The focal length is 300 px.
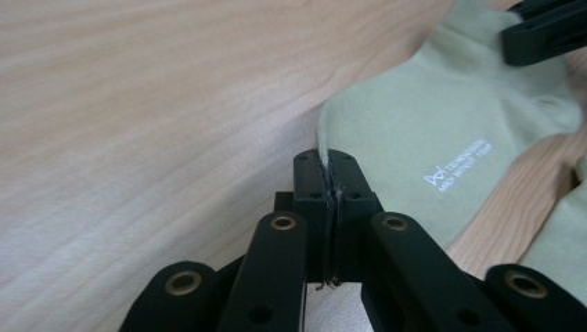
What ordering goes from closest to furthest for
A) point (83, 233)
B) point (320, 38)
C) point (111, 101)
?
point (83, 233) < point (111, 101) < point (320, 38)

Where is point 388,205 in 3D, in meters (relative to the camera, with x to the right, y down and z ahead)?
(0.036, 0.015, 0.115)

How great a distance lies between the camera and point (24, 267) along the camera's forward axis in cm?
9.3

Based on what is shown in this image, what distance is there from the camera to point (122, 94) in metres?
0.13

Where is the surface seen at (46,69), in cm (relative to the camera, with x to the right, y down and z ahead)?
(-10.3, -4.0, 12.4)

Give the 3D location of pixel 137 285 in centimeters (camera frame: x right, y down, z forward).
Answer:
(-5.1, 3.9, 9.8)

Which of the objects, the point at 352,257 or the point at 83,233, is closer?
the point at 352,257

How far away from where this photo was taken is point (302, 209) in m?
0.08

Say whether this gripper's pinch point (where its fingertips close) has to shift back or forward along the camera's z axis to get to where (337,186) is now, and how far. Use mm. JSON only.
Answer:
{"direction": "back", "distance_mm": 28}

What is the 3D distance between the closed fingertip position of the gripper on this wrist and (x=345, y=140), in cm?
2.7

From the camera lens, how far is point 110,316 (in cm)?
9.3

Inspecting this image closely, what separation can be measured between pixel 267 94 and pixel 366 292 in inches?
3.87

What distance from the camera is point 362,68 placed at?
0.540 feet

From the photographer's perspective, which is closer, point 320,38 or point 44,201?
point 44,201

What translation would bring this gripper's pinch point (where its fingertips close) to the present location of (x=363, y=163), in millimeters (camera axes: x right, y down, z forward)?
(19, -8, 10)

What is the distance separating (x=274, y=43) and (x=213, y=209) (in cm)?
9.5

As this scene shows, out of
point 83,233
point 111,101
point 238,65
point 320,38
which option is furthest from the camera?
point 320,38

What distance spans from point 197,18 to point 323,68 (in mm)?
70

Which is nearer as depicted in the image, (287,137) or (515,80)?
(287,137)

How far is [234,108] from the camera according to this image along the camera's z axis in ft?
0.44

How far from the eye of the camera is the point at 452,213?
4.92 inches

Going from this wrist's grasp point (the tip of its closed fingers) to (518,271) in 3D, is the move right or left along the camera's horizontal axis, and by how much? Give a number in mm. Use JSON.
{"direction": "right", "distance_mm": 35}

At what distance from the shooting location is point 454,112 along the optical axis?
159 mm

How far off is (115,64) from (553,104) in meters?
0.24

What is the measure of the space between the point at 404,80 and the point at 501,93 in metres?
0.06

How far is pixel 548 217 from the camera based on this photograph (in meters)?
0.15

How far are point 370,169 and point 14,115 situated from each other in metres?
0.14
